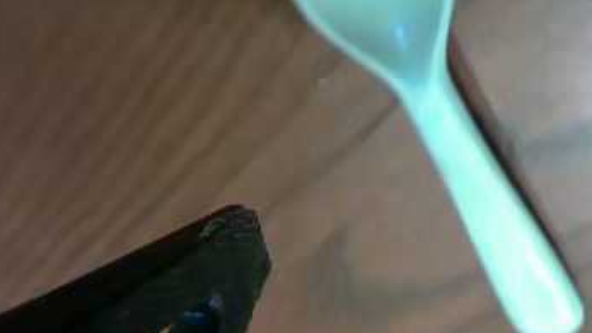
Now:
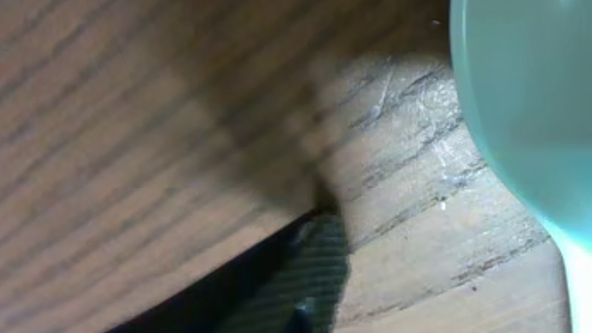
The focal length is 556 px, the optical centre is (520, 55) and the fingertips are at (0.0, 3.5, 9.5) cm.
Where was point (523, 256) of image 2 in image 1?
[394, 113]
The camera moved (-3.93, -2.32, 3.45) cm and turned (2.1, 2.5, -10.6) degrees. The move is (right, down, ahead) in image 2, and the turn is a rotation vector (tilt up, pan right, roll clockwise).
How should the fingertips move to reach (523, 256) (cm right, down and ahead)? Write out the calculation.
Match in image 1: (394, 113)
Lens distortion: small
With the camera's turn undone = (394, 113) rotated by (-2.1, -2.5, 10.6) degrees = (357, 108)
Parallax in x = 357 − 523 = -166 px
Pixels from centre = 357 − 520 = -163 px
Depth = (focal length × move right − pixels from centre × move ahead) ÷ parallax = (556 × (-3.93) − (-163) × 3.45) ÷ (-166) = (-2185.08 − (-562.35)) ÷ (-166) = -1622.73 ÷ (-166) = 9.8 cm
Right of the camera = (x − centre x) × depth ÷ focal length = (523 − 520) × 9.8 ÷ 556 = 0.1 cm
Down from the camera = (y − centre y) × depth ÷ focal length = (256 − 55) × 9.8 ÷ 556 = 3.5 cm
From the fingertips = (right, down, depth) − fingertips = (0.1, 3.5, 9.8) − (0.0, 3.5, 9.5) = (0.1, 0.0, 0.3) cm
Between the fingers? yes
